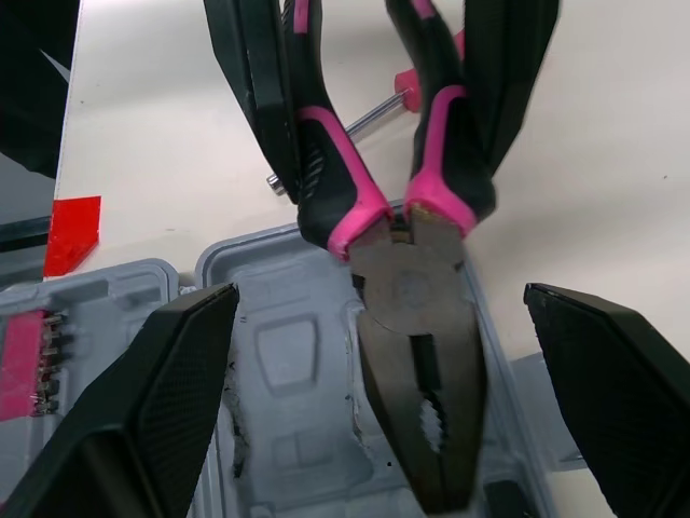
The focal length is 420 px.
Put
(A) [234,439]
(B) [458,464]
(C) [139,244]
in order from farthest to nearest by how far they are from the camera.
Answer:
(C) [139,244]
(A) [234,439]
(B) [458,464]

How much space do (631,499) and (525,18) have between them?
0.09 meters

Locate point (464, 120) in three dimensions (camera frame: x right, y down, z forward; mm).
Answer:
(28, -33, 98)

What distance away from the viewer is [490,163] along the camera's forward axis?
0.10 m

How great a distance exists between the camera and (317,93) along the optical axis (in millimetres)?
107

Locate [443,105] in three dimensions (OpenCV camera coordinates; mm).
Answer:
(23, -36, 99)

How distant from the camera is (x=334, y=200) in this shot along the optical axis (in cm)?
9.5

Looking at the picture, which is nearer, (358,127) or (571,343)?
(571,343)

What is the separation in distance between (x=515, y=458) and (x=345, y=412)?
6.4 cm

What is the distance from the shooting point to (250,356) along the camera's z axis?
18.1 centimetres

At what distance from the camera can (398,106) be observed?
22.0 cm

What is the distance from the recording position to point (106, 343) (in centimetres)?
19.3

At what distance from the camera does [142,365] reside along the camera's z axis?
63 mm

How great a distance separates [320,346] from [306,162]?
9.7cm

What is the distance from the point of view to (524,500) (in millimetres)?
144

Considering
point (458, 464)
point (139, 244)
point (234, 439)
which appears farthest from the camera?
point (139, 244)

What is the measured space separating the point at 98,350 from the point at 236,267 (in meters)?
0.07

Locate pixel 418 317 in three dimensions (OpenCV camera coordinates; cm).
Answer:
(1.5, 1.2, 8.6)

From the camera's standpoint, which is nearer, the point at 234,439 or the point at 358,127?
the point at 234,439

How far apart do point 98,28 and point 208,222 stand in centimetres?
17.7

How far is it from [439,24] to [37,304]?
20.8 cm

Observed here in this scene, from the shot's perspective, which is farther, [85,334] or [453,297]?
[85,334]

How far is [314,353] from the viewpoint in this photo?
0.581 ft
